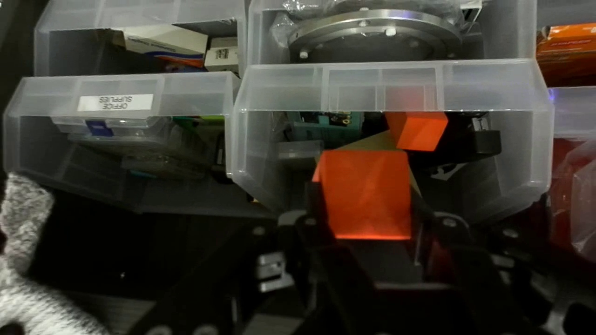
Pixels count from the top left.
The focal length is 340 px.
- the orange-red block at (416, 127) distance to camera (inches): 11.9
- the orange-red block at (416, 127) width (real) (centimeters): 4.7
